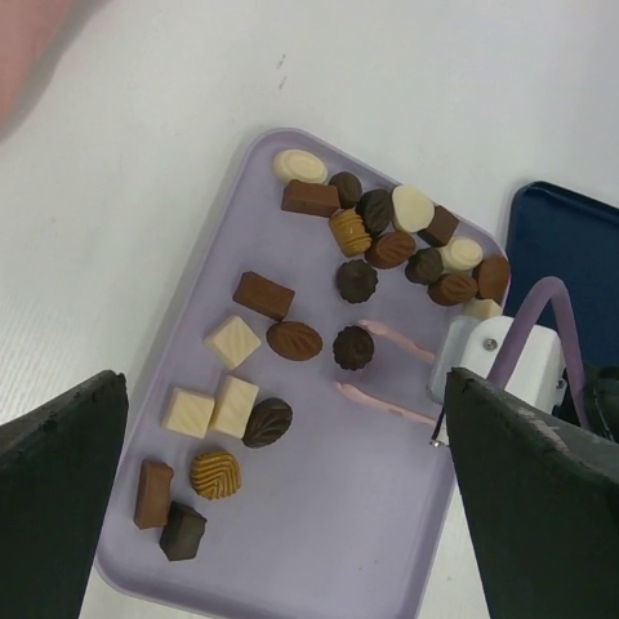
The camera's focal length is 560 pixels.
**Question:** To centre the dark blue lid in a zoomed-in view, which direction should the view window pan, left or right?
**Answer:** right

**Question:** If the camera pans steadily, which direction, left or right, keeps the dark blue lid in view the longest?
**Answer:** right

